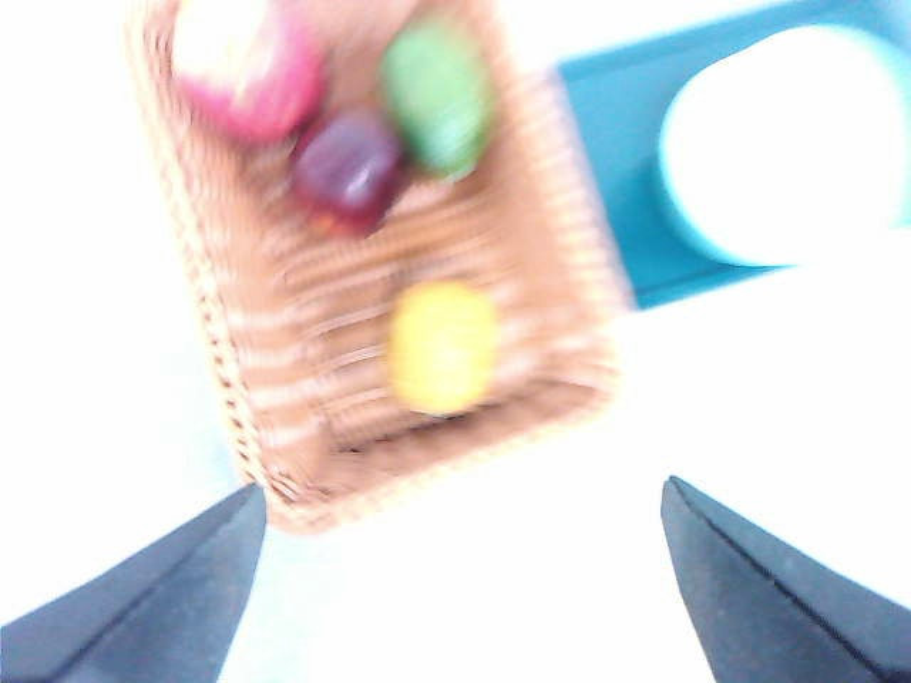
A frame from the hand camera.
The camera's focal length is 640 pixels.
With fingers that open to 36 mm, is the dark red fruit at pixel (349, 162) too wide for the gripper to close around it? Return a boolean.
True
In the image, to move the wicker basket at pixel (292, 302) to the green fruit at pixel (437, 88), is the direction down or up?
up
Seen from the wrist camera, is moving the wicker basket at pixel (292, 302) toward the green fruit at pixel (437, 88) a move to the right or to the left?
right
